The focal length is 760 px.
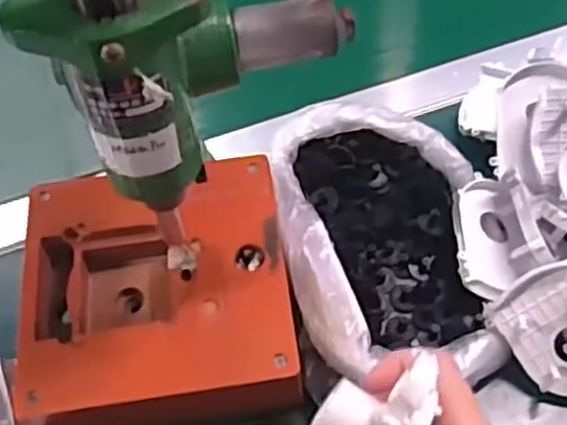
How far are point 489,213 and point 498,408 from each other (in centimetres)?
12.7

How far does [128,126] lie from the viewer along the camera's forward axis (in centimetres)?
30.7

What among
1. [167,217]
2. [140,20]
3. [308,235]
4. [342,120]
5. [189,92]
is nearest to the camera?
[140,20]

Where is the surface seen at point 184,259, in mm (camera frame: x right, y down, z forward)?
(-59, 28, 453)

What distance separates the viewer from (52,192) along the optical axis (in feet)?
1.56

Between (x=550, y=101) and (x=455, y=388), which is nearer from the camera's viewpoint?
(x=455, y=388)

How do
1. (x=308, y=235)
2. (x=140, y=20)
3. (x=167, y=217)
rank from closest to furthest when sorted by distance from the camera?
(x=140, y=20) < (x=167, y=217) < (x=308, y=235)

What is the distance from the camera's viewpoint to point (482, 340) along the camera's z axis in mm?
449

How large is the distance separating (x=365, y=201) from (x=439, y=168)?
2.28 inches

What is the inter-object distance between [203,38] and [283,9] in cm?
3.7

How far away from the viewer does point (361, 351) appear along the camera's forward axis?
422mm

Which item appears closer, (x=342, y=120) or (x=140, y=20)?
(x=140, y=20)

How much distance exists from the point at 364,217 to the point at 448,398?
0.20 m

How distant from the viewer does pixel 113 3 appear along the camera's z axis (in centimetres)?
27.0

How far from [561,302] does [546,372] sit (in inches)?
1.67

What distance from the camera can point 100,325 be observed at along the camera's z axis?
18.28 inches

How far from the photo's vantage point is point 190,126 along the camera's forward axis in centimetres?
33.3

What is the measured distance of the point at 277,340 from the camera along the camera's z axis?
1.352 ft

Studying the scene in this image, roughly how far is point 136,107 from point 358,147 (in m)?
0.25

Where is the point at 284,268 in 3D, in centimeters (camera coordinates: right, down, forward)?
(0.1, 3.3, 45.1)

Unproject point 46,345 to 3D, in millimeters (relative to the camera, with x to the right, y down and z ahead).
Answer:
(-129, 73, 418)

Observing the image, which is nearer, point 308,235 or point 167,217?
point 167,217

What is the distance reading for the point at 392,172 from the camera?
525 millimetres
